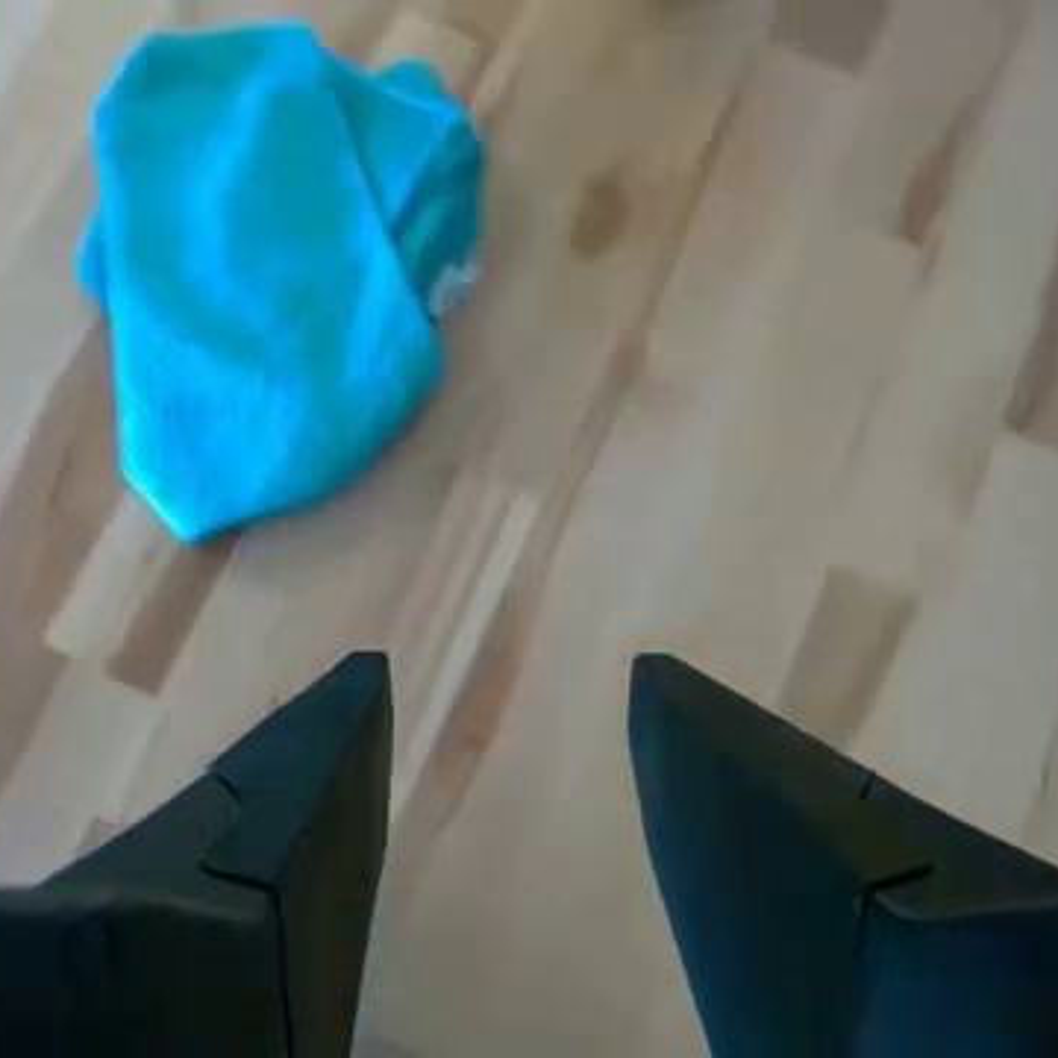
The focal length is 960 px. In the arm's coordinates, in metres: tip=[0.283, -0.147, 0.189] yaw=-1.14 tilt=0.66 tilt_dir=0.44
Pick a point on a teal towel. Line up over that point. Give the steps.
Teal towel: pixel (289, 166)
Going straight down, the gripper lands at: (477, 796)
Offset right in the picture: about -0.063 m
Offset up in the picture: about 0.212 m
Picture right, in the arm's axes = (cos(yaw), sin(yaw)) = (cos(-1.14), sin(-1.14)) = (0.418, -0.909)
Picture up, in the arm's axes = (-sin(yaw), cos(yaw)) = (0.909, 0.418)
Move = offset right * picture right + offset up * picture up = -0.063 * (0.418, -0.909) + 0.212 * (0.909, 0.418) = (0.166, 0.146) m
Target = tip + move = (0.283, -0.147) + (0.166, 0.146) = (0.449, -0.001) m
Length of the move = sqrt(0.166^2 + 0.146^2) = 0.221 m
Lined up to begin with (within 0.02 m)? 0.221 >= 0.02, so no
